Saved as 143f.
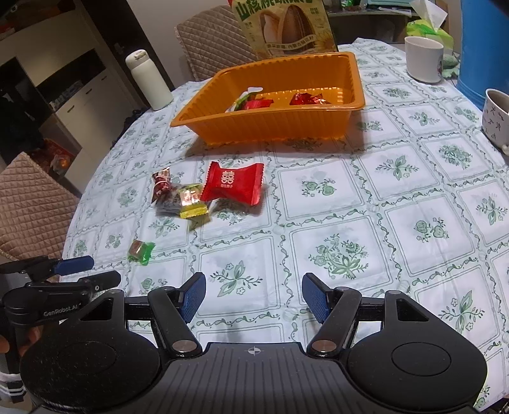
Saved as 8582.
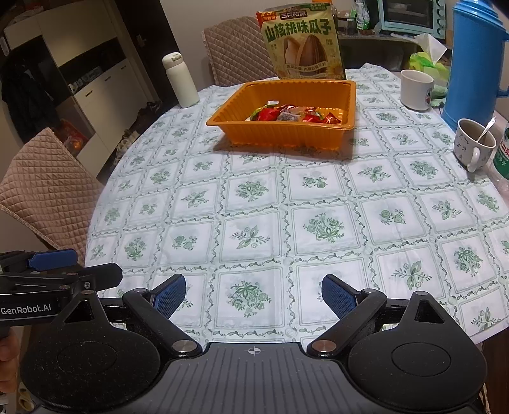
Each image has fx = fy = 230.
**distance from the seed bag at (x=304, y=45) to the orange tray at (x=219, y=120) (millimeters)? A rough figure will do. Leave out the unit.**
302

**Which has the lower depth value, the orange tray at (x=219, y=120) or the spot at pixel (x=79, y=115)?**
orange tray at (x=219, y=120)

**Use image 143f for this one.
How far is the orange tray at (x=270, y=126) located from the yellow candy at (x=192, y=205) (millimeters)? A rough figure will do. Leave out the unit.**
147

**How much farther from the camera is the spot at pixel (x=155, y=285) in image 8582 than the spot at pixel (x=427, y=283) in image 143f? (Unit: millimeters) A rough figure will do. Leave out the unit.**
153

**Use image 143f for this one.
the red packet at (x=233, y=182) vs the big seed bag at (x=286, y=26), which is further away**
big seed bag

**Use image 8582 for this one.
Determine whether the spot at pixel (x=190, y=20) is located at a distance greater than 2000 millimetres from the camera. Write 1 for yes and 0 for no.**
0

